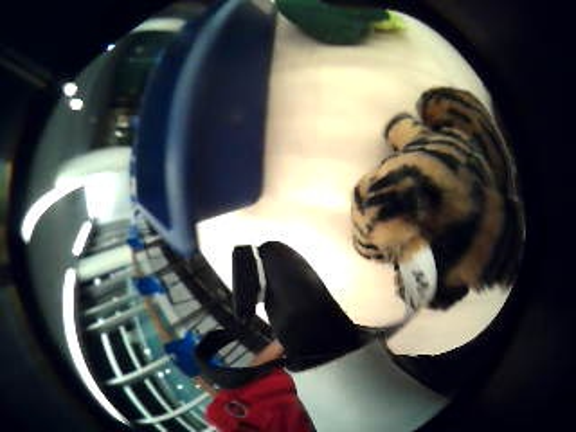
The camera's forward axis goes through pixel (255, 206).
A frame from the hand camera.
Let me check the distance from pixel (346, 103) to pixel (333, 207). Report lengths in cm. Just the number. 8.9
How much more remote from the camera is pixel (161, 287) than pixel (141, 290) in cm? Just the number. 18.7
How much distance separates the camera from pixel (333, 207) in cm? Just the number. 10.9
